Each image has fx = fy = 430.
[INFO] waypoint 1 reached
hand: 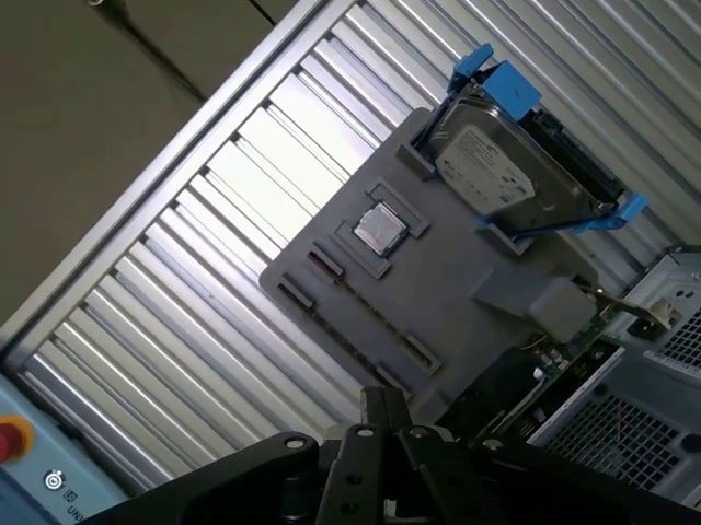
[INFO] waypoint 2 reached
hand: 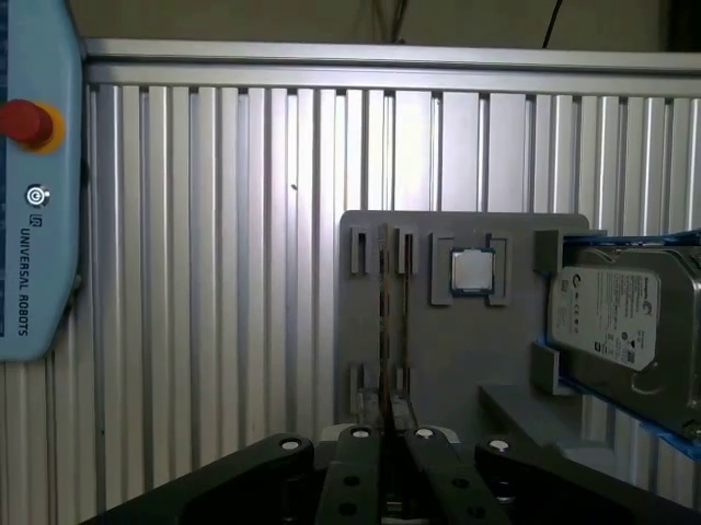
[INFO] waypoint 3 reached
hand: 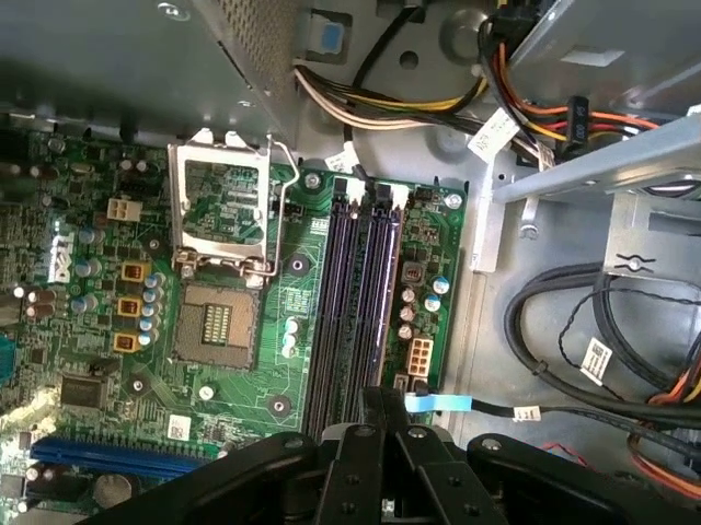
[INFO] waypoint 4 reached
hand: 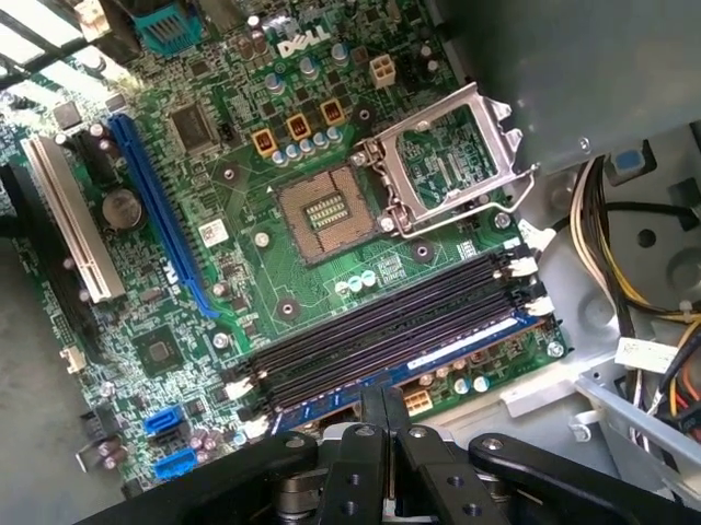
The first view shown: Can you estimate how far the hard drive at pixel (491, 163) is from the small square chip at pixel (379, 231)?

about 11.4cm

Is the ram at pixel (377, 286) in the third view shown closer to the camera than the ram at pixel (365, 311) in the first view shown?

yes

